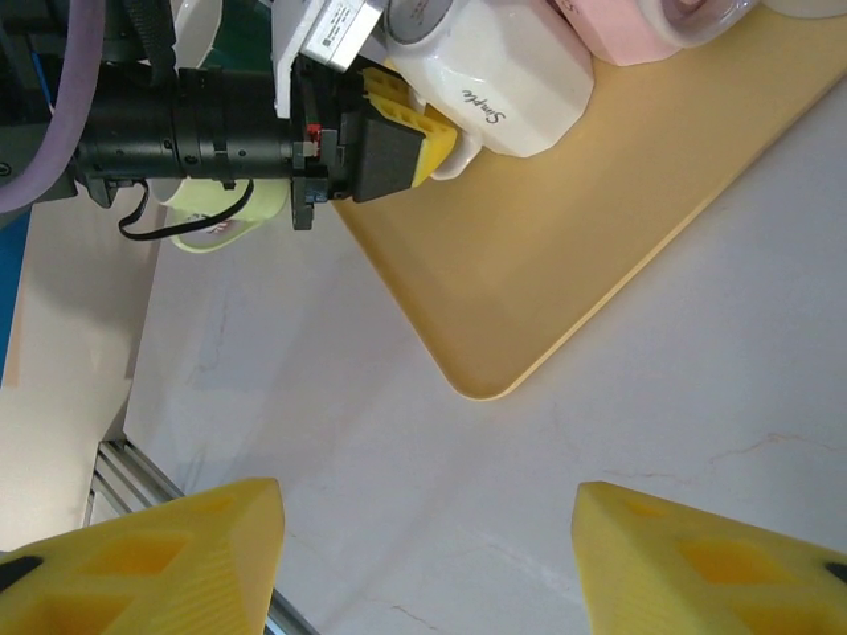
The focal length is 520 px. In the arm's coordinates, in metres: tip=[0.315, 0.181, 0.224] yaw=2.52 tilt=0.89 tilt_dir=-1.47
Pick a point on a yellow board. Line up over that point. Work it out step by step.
Yellow board: pixel (531, 265)
Spot straight below the gripper: (696, 437)
Error right in the image ~ -0.087 m
Error up in the image ~ 0.100 m
Image right, in the arm's axes = (cos(yaw), sin(yaw)) = (cos(2.52), sin(2.52)) = (-0.813, 0.582)
Image up, in the arm's axes = (-sin(yaw), cos(yaw)) = (-0.582, -0.813)
Move = error right * image right + error up * image up = -0.087 * (-0.813, 0.582) + 0.100 * (-0.582, -0.813) = (0.013, -0.132) m
Target = tip + move = (0.315, 0.181) + (0.013, -0.132) = (0.328, 0.049) m
Length of the move = sqrt(0.013**2 + (-0.132)**2) = 0.133 m
Lined up before moving (within 0.02 m)? 0.133 >= 0.02, so no
